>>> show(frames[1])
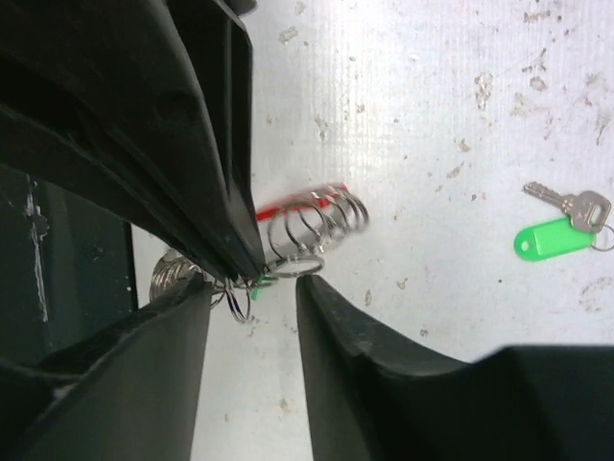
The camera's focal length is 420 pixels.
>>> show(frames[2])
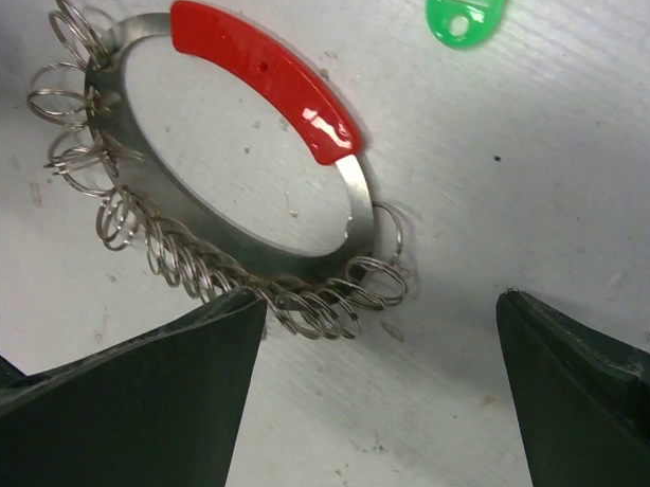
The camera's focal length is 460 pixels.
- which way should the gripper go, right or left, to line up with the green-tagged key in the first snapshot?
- right
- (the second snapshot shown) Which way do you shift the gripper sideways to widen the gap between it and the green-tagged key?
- left
